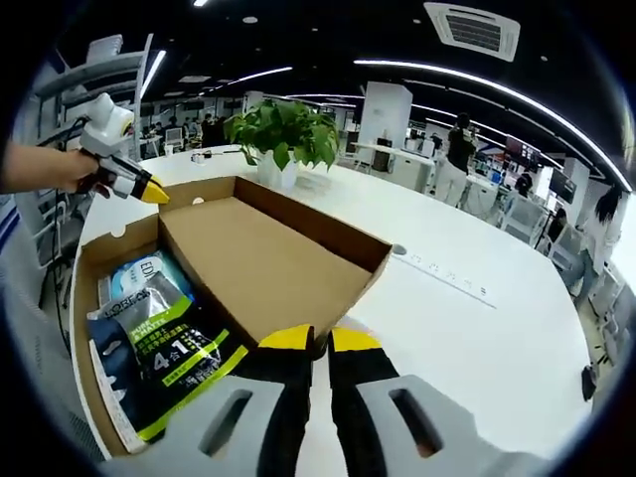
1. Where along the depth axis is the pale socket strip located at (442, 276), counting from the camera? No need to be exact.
35 cm
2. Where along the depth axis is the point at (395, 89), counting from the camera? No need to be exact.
434 cm
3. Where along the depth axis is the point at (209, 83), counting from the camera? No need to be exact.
443 cm
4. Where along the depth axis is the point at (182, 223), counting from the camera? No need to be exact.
24 cm
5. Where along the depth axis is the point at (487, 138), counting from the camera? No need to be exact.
406 cm
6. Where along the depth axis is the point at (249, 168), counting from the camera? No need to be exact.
87 cm
